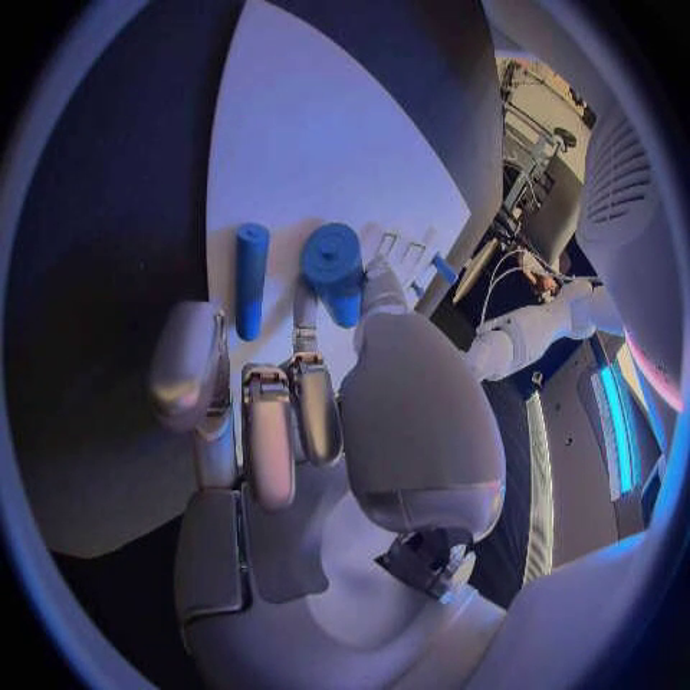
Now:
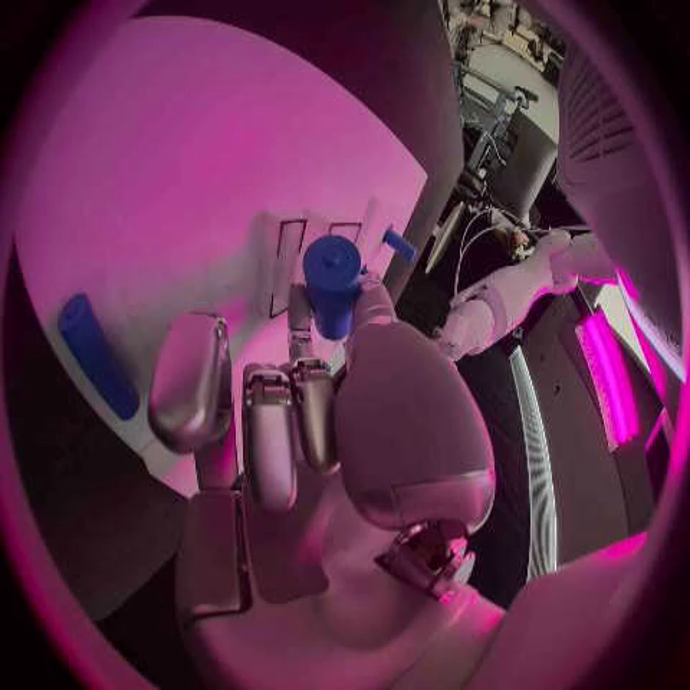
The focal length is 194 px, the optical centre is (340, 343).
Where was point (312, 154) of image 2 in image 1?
[404, 187]
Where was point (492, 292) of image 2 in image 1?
[515, 327]
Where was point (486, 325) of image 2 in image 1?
[506, 356]
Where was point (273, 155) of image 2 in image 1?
[385, 183]
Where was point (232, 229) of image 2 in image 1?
[351, 224]
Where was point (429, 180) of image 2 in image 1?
[471, 216]
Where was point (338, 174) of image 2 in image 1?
[415, 204]
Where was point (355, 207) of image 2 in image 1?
[419, 231]
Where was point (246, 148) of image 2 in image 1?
[373, 173]
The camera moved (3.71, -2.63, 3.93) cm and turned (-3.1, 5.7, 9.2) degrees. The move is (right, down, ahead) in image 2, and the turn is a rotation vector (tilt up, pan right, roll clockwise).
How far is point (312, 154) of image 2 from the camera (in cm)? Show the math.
Same point in image 1: (404, 187)
Lens distortion: too large to triangulate
Depth by eye ≈ 8.9 cm
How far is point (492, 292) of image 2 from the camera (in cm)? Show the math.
Same point in image 1: (515, 327)
Lens distortion: too large to triangulate
Depth by eye ≈ 32.8 cm
